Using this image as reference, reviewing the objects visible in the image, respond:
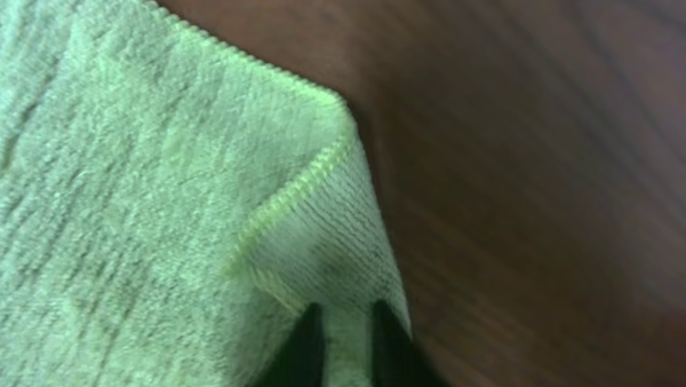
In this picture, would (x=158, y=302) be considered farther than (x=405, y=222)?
No

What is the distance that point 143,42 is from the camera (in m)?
0.104

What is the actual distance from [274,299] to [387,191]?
0.051 meters

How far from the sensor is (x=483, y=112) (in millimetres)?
143

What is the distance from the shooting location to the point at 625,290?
16.8cm

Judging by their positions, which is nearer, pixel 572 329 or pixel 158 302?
pixel 158 302

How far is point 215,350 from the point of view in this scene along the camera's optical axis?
0.108 metres

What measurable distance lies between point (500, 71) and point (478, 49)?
0.013 meters

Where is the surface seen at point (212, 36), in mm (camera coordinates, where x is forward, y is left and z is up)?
(111, 39, 47)

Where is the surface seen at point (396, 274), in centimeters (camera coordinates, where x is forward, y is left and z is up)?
(12.7, -1.8, -2.8)

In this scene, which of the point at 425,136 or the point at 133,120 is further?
the point at 425,136

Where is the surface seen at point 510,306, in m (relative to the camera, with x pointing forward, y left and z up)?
(0.146, -0.066, -0.045)

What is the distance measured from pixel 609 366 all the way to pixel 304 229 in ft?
0.508

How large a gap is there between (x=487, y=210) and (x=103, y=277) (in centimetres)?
12.9

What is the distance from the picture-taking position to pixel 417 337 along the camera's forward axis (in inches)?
5.18

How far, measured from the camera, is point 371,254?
12.3 cm

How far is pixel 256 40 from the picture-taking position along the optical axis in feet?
0.377

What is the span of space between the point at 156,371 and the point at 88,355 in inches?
0.69

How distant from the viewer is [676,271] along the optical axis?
0.181 meters

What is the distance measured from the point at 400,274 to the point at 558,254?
0.075m

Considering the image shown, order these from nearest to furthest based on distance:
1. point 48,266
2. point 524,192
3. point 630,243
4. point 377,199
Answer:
point 48,266 → point 377,199 → point 524,192 → point 630,243

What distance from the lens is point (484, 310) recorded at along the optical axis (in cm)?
14.1

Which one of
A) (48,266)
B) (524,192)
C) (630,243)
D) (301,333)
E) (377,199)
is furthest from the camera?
(630,243)
